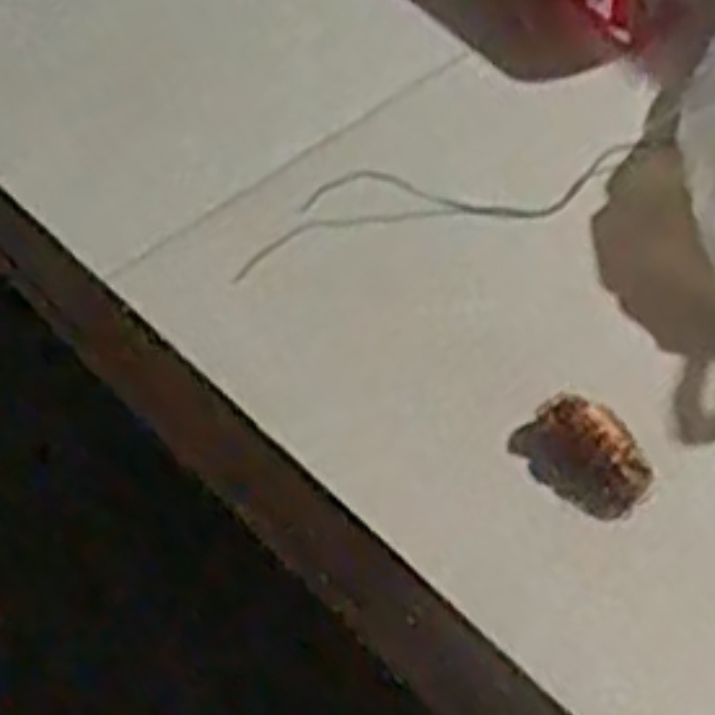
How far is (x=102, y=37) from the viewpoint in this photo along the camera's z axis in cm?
82.8

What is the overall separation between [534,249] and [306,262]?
0.109m

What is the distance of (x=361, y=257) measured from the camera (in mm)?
693

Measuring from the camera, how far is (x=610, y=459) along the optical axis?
59.6 cm

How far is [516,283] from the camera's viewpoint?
0.671m

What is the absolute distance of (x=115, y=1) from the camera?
33.17 inches

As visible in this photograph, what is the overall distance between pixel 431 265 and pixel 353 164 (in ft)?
0.244

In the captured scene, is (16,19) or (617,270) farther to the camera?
(16,19)

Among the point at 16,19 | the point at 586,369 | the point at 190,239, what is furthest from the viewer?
the point at 16,19

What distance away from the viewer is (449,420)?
0.633 meters

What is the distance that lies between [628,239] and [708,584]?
191 millimetres

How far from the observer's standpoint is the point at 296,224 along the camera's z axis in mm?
706

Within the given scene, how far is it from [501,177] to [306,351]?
0.443ft

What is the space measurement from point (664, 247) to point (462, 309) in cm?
10.2

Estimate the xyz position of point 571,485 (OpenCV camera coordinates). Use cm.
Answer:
(9.0, 5.4, 59.8)

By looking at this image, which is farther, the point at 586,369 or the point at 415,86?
the point at 415,86

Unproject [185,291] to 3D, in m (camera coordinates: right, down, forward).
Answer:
(-0.081, -0.031, 0.691)

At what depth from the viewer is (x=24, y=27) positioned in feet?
2.739

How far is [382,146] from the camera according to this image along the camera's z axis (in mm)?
734

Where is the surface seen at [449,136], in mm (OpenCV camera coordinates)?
(47, -111, 734)

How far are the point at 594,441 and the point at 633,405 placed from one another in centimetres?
3.1

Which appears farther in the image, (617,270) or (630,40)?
(630,40)

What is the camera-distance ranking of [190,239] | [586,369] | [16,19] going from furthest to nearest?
[16,19]
[190,239]
[586,369]
